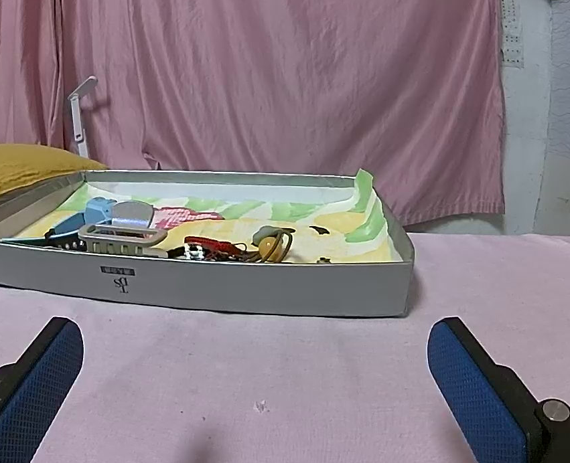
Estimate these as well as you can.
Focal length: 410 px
Question: The surface at <455, 292> to the surface at <365, 87>, how far, in cm?
Answer: 111.6 cm

Question: What's the z-distance of the surface at <243, 429> from the camera, in cm?
Answer: 16.4 cm

Question: If I'm looking through this camera, how far away is the surface at <455, 292>, in cm?
Answer: 27.6 cm

Question: Given 80 cm, is the surface at <69, 205> nearer the camera than that? (Y/N)
Answer: Y

Question: Depth ordering question: the surface at <306, 444> in front of the surface at <513, 120> relative to the camera? (Y/N)
Answer: Y

Question: Tell me how much more distant the surface at <365, 87> is than the surface at <211, 418>. (Unit: cm)
Answer: 109.2 cm

